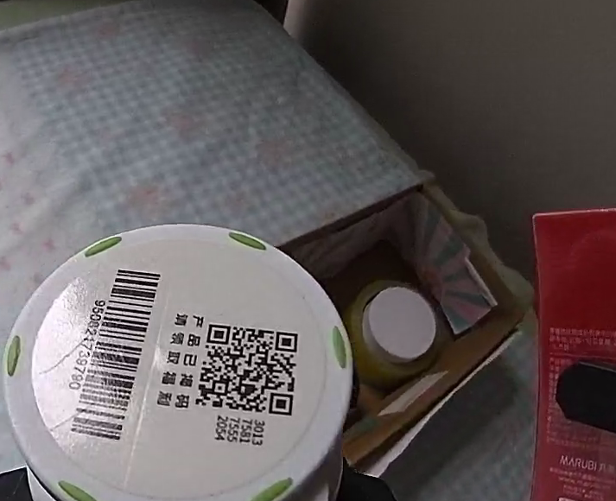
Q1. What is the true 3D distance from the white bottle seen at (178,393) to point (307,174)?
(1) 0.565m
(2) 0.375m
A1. (1) 0.565m

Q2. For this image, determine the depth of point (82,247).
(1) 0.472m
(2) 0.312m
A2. (1) 0.472m

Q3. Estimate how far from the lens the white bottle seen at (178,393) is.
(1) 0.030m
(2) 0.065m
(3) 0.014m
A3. (2) 0.065m

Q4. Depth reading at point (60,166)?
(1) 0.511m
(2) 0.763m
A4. (1) 0.511m

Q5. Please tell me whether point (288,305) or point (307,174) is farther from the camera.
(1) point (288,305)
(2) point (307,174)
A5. (2) point (307,174)

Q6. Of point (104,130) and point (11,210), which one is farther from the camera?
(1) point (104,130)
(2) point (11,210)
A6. (1) point (104,130)

